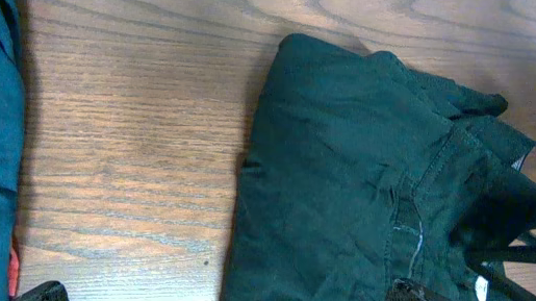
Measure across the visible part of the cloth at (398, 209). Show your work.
True span ≈ 27.4 cm
Opposite edges: (240, 178), (517, 234)
Apparent span = √((517 - 240)² + (234 - 178)²) = 283 px
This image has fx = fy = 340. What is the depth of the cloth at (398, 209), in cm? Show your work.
Depth = focal length × true span / apparent span = 340 × 27.4 / 283 = 32.9 cm
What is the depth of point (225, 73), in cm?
31.7
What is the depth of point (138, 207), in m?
0.29
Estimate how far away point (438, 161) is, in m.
0.34
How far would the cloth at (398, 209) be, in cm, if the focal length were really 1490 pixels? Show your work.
Depth = focal length × true span / apparent span = 1490 × 27.4 / 283 = 144.3 cm
